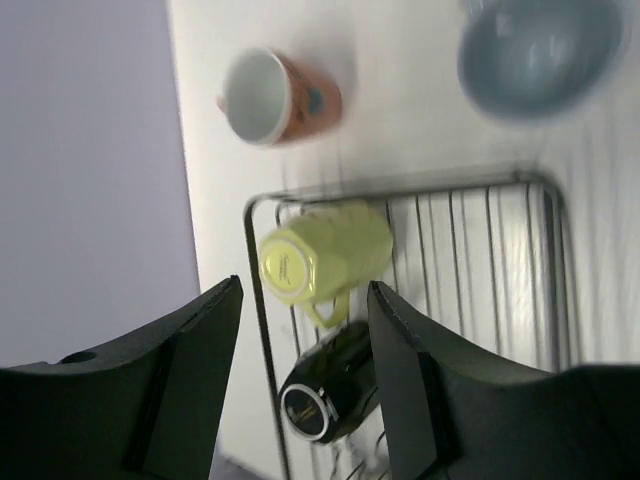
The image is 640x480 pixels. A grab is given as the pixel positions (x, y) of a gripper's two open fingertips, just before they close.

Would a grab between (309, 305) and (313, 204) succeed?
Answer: Yes

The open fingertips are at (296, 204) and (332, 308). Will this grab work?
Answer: Yes

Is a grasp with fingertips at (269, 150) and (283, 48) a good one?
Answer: Yes

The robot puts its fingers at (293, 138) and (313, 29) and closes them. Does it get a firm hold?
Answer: No

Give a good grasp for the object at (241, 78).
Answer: [[269, 150], [282, 48]]

